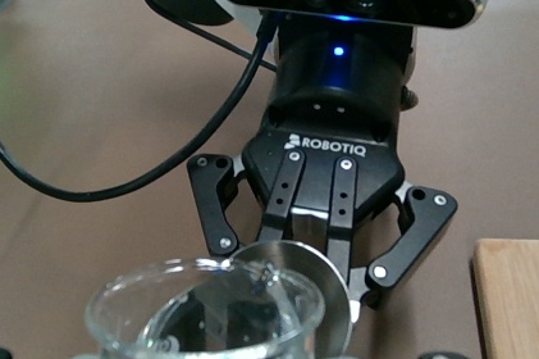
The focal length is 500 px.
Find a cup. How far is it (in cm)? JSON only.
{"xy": [204, 339], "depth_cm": 13.6}
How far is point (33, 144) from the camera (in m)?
0.471
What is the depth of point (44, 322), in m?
0.332
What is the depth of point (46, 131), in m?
0.482
